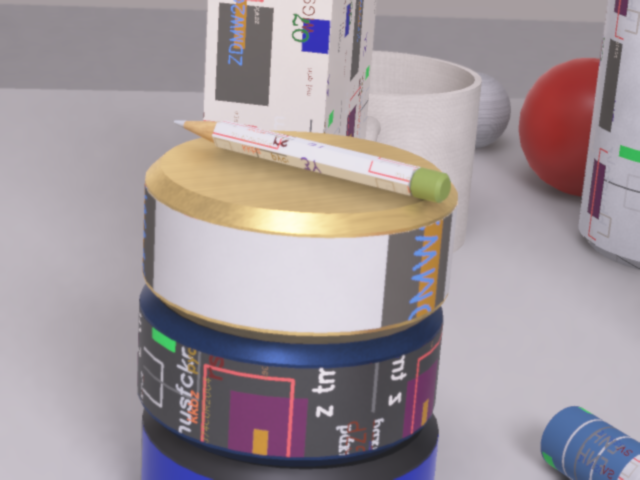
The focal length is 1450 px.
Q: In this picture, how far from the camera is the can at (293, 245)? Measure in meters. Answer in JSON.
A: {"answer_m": 0.354}
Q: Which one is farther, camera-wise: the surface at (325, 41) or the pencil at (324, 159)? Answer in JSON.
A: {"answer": "surface at (325, 41)"}
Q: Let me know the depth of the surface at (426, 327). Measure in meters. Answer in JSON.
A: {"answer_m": 0.389}
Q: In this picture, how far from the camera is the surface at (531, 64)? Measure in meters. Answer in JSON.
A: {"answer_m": 4.515}
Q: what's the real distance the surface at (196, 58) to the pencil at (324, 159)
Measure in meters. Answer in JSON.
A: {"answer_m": 3.950}
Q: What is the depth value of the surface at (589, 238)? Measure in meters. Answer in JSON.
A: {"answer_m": 0.660}
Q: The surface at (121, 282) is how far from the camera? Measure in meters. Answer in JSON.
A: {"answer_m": 0.591}
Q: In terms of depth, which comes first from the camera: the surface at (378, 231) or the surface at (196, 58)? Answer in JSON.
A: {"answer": "surface at (378, 231)"}
